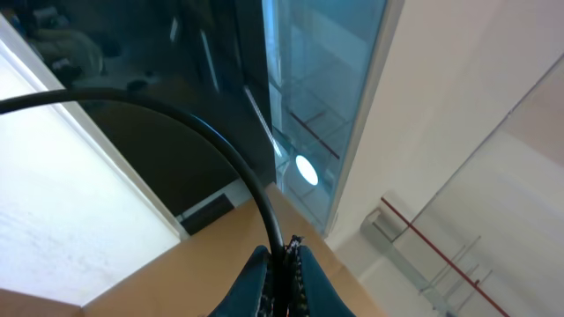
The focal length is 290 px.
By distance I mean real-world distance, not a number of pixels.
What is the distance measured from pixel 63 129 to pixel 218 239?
2.079 feet

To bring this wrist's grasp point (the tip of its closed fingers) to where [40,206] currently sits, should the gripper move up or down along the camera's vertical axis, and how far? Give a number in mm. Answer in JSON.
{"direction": "down", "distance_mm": 67}

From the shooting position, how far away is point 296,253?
0.084 meters

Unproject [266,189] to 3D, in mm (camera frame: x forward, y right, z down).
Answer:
(1114, -70, 123)

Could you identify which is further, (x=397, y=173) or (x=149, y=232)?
(x=397, y=173)

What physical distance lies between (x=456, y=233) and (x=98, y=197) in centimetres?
271.3

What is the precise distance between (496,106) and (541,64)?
0.302 meters

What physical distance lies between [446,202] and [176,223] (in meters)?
2.275

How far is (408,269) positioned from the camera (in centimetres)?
277.4

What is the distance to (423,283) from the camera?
106.60 inches

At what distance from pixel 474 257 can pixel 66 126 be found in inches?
116.03

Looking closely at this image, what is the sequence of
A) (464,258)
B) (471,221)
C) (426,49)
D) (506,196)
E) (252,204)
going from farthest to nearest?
(464,258)
(471,221)
(506,196)
(426,49)
(252,204)

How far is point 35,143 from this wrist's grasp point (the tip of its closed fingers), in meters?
0.602

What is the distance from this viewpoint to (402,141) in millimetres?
1869

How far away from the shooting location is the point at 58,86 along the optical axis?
1.609 ft

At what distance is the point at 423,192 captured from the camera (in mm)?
2442

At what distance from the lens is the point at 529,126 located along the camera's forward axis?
162.3 centimetres

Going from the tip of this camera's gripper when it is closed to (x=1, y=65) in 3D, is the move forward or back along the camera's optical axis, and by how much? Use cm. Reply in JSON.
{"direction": "forward", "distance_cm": 31.3}

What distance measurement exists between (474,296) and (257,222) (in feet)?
8.345

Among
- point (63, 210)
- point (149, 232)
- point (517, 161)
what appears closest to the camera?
point (63, 210)

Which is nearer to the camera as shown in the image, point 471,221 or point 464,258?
point 471,221

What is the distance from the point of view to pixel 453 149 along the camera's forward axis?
2023 millimetres

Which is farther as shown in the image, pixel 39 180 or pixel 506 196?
pixel 506 196

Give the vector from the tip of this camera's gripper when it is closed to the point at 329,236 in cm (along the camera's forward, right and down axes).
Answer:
(231.4, 37.5, 62.6)

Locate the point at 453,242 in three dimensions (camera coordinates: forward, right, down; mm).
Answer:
(2555, 1519, 762)

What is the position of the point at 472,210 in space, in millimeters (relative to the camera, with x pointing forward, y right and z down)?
(2239, 1485, 417)

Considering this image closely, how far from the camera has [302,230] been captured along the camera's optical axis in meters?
1.020
